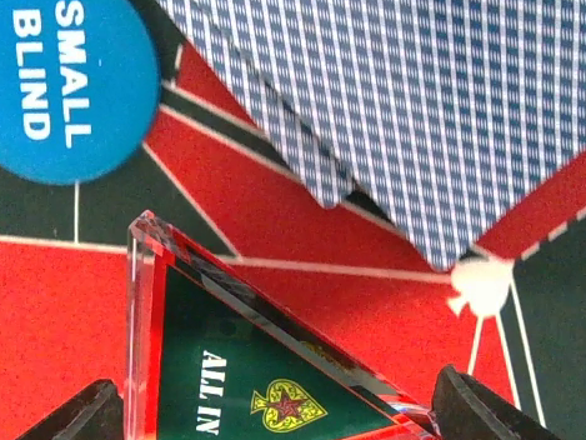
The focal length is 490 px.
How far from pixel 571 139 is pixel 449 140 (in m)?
0.026

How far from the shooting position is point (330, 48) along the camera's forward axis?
0.107 m

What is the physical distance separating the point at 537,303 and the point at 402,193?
0.045 meters

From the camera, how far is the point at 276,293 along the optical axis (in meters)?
0.120

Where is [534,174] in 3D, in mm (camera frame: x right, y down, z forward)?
(53, -10, 110)

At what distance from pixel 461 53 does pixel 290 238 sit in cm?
5.6

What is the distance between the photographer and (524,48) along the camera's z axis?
0.348 feet

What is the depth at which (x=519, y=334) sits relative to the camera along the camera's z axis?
12.1 cm

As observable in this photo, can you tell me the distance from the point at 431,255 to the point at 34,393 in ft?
0.355

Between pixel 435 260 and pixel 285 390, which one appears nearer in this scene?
pixel 285 390

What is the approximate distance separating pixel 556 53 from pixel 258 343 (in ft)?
0.284

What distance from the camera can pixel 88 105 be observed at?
0.108 meters

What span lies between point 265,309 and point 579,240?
0.259 ft

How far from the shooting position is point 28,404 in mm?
127

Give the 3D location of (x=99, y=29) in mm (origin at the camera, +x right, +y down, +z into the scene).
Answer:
(-42, -41, 105)

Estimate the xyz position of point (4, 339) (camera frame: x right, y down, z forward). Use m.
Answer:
(-0.075, 0.031, 0.124)

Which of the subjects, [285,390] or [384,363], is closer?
[285,390]

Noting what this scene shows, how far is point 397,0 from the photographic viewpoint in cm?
10.6

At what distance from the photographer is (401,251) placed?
0.118 metres

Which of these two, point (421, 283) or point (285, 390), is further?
point (421, 283)

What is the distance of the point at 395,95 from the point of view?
0.355 ft
